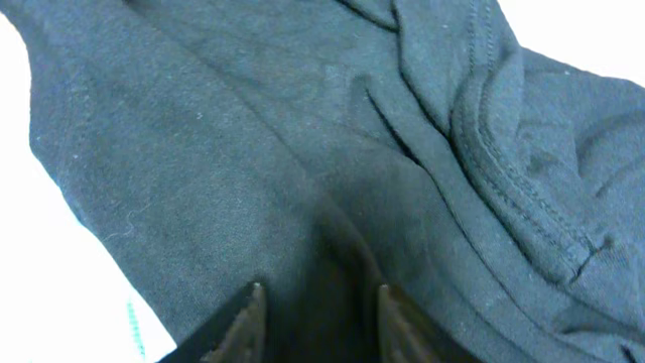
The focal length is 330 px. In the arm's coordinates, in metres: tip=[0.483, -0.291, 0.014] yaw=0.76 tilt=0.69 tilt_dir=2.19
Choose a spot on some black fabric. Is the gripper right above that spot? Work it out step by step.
Black fabric: at (302, 131)
Spot straight below the gripper: (318, 300)
Gap right in the picture ≈ -0.006 m
Gap up in the picture ≈ 0.053 m
Picture right, in the arm's axes = (cos(yaw), sin(yaw)) = (cos(0.76), sin(0.76)) = (0.725, 0.689)
Picture up, in the arm's axes = (-sin(yaw), cos(yaw)) = (-0.689, 0.725)
Move = gap right · picture right + gap up · picture up = -0.006 · (0.725, 0.689) + 0.053 · (-0.689, 0.725) = (-0.041, 0.034) m
New position = tip + move = (0.483, -0.291) + (-0.041, 0.034) = (0.442, -0.257) m
Distance to move = √((-0.041)² + 0.034²) = 0.053 m
Lined up (within 0.02 m)? 0.053 ≥ 0.02, so no
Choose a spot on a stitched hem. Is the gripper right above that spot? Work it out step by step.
Stitched hem: at (514, 171)
Spot straight below the gripper: (318, 300)
Gap right in the picture ≈ 0.060 m
Gap up in the picture ≈ 0.038 m
Picture right, in the arm's axes = (cos(yaw), sin(yaw)) = (cos(0.76), sin(0.76)) = (0.725, 0.689)
Picture up, in the arm's axes = (-sin(yaw), cos(yaw)) = (-0.689, 0.725)
Move = gap right · picture right + gap up · picture up = 0.060 · (0.725, 0.689) + 0.038 · (-0.689, 0.725) = (0.017, 0.069) m
New position = tip + move = (0.483, -0.291) + (0.017, 0.069) = (0.500, -0.222) m
Distance to move = √(0.017² + 0.069²) = 0.071 m
Lined up (within 0.02 m)? 0.071 ≥ 0.02, so no
